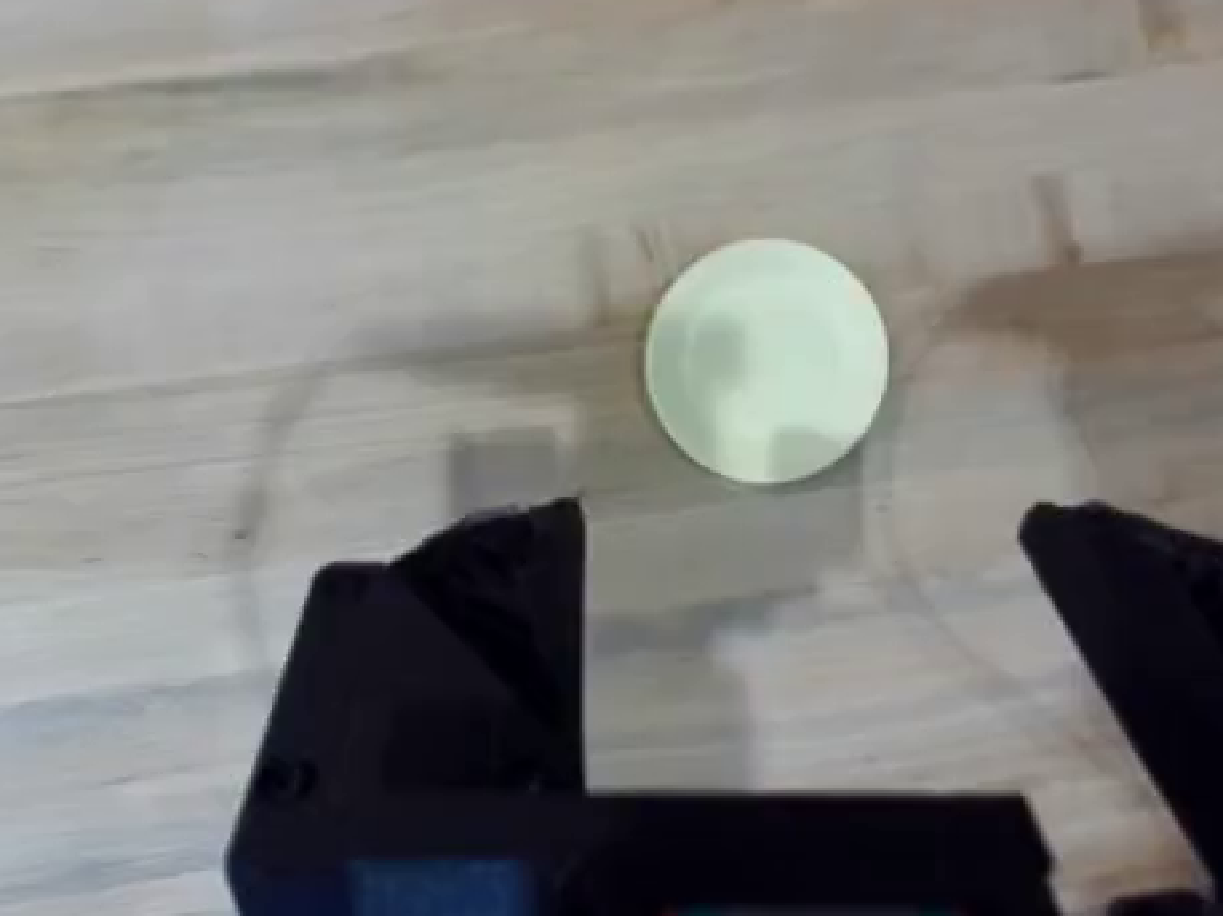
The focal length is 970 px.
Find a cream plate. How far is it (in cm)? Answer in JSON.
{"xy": [767, 359], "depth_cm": 46.3}
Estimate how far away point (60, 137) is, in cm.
44.6
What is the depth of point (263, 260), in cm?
45.2
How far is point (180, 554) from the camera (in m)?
0.453
